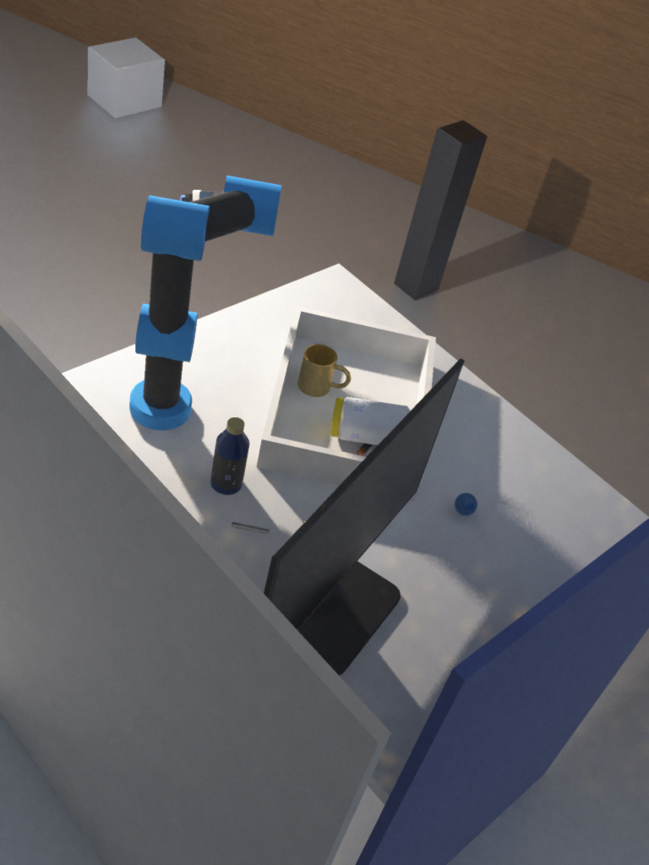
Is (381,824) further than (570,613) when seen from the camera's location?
Yes

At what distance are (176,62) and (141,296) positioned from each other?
1.604 metres

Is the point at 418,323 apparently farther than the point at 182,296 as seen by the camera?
Yes

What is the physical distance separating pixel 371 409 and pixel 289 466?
18.9 cm

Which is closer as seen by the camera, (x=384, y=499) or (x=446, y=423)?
(x=384, y=499)

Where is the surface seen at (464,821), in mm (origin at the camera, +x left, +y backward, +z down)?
(-285, -2065, 792)

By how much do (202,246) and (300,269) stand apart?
2.259 metres

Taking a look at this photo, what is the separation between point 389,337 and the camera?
2.118m

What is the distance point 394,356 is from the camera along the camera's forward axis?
2.151m

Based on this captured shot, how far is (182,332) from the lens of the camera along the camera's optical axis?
1761mm

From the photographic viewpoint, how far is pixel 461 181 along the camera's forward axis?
3.530m

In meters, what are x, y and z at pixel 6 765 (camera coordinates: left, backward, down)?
(0.732, -2.336, 0.767)

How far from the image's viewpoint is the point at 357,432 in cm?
190.2

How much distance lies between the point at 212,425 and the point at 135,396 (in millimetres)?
154

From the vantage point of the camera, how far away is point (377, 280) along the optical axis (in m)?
3.898

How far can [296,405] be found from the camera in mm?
2006

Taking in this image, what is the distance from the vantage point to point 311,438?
1950 mm
